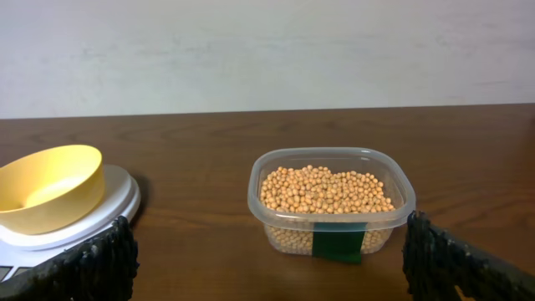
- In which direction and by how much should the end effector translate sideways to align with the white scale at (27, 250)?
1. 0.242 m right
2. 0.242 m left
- 2
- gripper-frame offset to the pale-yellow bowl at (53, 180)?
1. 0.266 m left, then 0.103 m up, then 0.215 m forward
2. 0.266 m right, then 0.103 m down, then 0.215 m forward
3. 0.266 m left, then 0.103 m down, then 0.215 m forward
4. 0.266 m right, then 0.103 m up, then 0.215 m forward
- 3
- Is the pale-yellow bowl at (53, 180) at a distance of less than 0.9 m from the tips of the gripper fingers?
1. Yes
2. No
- 1
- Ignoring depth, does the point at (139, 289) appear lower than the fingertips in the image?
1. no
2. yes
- 2
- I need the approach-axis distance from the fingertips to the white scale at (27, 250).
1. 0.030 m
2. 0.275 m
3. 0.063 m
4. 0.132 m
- 4
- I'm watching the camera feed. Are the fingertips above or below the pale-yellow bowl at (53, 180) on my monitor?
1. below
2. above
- 1
